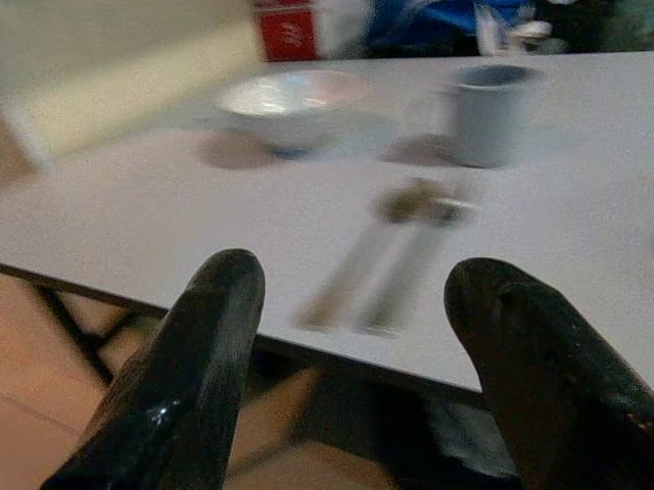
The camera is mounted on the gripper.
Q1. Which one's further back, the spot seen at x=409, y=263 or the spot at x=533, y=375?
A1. the spot seen at x=409, y=263

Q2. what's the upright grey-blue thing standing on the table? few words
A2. a cup

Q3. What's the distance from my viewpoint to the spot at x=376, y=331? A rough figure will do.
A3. 10 in

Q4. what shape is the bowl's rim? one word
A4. round

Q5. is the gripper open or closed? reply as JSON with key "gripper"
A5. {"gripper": "open"}

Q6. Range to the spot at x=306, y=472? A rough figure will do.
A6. 34 in

